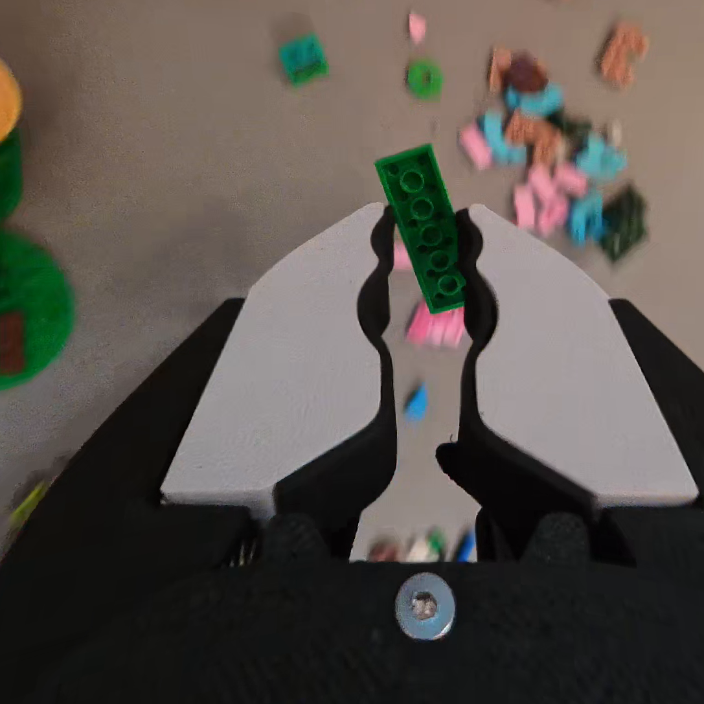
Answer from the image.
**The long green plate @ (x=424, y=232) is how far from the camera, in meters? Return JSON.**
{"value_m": 0.141}

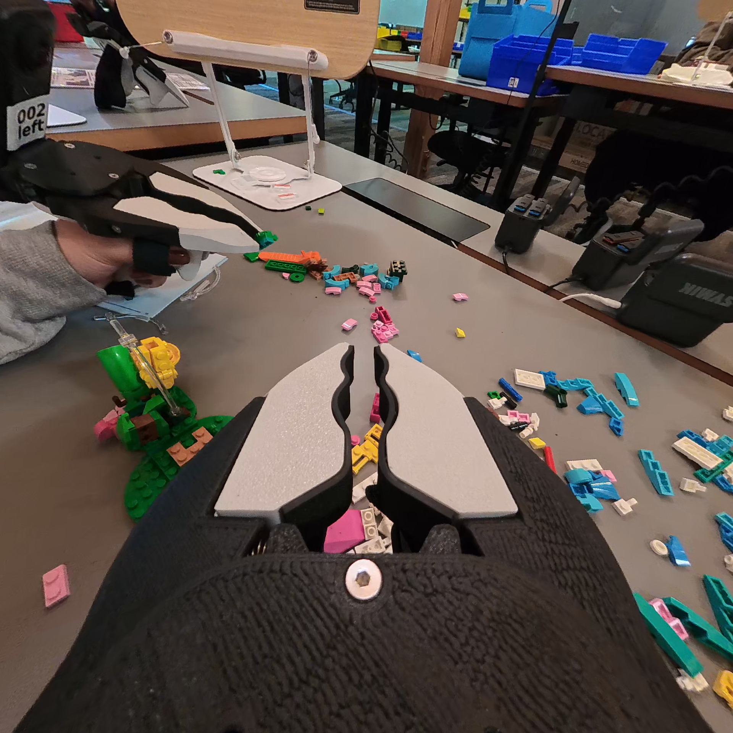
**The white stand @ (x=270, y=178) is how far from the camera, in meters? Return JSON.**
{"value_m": 0.522}

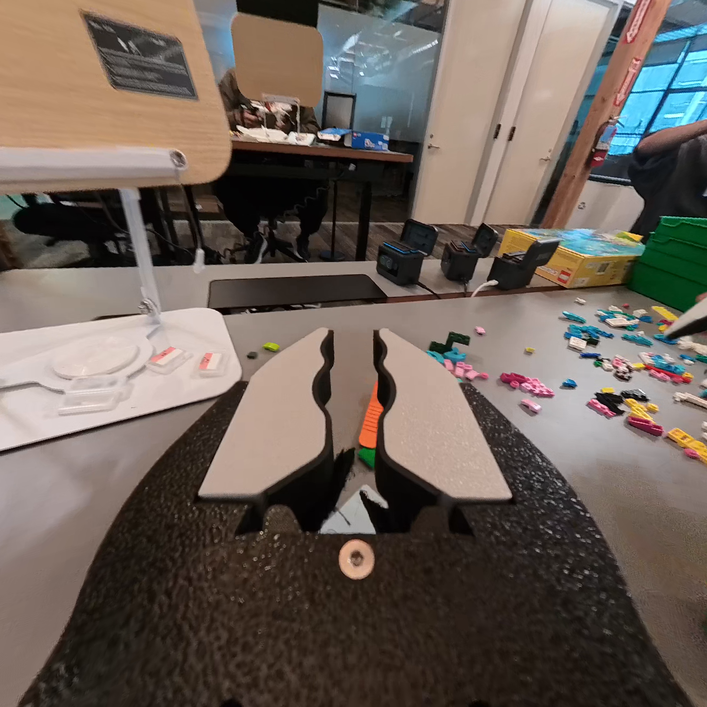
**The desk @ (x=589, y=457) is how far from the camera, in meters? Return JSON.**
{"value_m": 0.241}

